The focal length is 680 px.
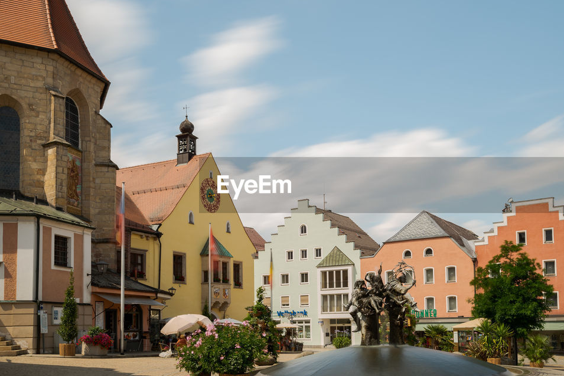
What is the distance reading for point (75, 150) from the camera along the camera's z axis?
39.9 metres

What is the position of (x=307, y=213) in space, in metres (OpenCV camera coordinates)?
(2.46, 2.45, 65.72)

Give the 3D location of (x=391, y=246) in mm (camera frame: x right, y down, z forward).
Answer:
(9675, 5150, 59620)

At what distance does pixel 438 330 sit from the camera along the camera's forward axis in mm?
34400

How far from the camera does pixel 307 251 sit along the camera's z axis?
64611 millimetres

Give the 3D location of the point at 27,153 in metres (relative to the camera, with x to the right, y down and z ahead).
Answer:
(-13.92, -1.88, 37.97)

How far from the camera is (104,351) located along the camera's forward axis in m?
32.6

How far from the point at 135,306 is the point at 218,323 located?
23.2 metres

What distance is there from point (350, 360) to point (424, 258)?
3965 cm

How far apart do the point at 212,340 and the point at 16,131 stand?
25148mm

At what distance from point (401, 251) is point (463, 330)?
14472 mm

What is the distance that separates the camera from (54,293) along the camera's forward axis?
3397 cm

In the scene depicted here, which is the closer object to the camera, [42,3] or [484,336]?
[484,336]

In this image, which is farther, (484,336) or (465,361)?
(484,336)

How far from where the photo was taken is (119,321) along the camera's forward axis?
137 feet

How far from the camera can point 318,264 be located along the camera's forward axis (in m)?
63.1

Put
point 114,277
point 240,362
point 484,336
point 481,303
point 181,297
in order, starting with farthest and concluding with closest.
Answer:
point 181,297
point 114,277
point 481,303
point 484,336
point 240,362

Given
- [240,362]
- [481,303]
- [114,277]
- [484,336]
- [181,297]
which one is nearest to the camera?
[240,362]

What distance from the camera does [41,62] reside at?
39.0 metres

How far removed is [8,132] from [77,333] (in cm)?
1216

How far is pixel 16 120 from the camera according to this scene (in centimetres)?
3837

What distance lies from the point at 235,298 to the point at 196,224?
7.72 metres

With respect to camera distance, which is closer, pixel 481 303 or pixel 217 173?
pixel 481 303
